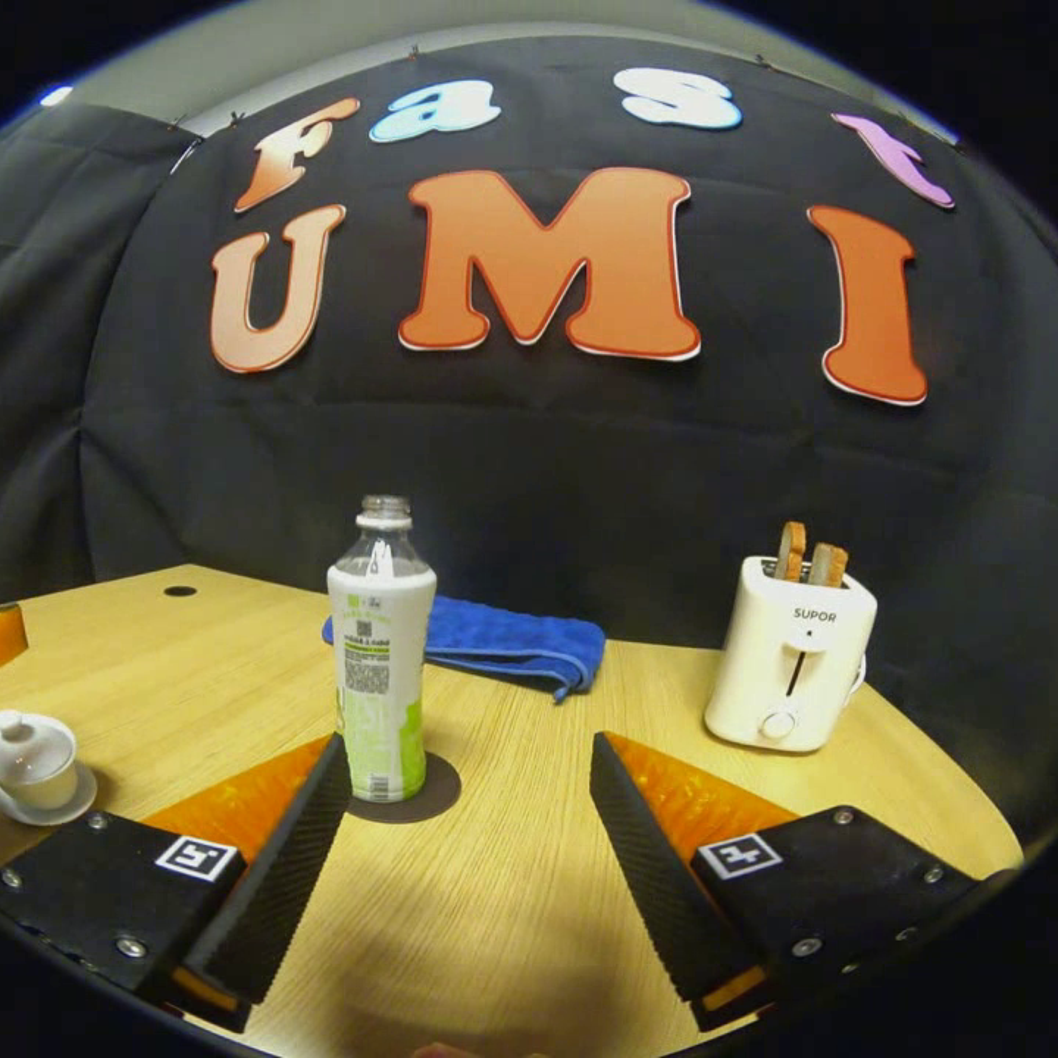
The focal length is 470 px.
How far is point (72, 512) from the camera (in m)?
0.75
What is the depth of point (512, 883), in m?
0.20
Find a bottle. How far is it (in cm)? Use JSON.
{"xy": [381, 661], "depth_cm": 24.5}
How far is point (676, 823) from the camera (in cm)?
8.5
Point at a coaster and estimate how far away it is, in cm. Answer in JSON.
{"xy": [426, 801], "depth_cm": 27.6}
